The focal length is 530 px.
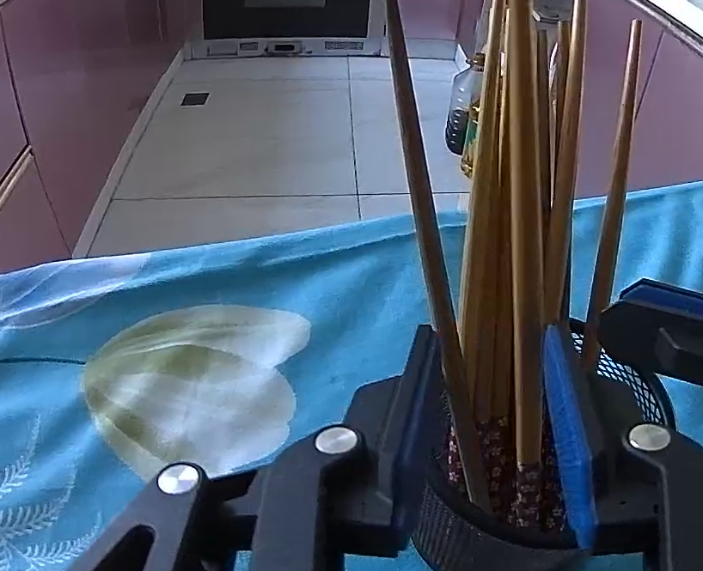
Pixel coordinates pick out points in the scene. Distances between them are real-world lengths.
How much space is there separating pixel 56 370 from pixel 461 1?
2.307 m

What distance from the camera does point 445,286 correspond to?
165 mm

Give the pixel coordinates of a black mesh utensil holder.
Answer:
(485, 544)

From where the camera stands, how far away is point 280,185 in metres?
1.601

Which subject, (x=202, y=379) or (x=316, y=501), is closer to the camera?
(x=316, y=501)

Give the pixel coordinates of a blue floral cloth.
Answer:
[12, 423]

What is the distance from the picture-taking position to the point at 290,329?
0.301 m

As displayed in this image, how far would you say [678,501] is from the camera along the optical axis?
6.0 centimetres

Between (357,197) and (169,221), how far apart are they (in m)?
0.569

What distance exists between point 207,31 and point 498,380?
238.0 cm

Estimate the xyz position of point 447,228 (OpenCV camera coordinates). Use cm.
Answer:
(6.4, -3.8, 34.8)

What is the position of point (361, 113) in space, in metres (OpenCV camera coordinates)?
(0.023, -0.635, 1.910)

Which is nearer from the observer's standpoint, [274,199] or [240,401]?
[240,401]

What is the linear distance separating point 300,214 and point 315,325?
1.239 meters

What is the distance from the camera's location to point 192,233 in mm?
1451

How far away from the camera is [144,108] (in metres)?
1.796

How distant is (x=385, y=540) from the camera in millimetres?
73

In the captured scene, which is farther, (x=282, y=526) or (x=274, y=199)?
(x=274, y=199)

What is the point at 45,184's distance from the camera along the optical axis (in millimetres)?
1070
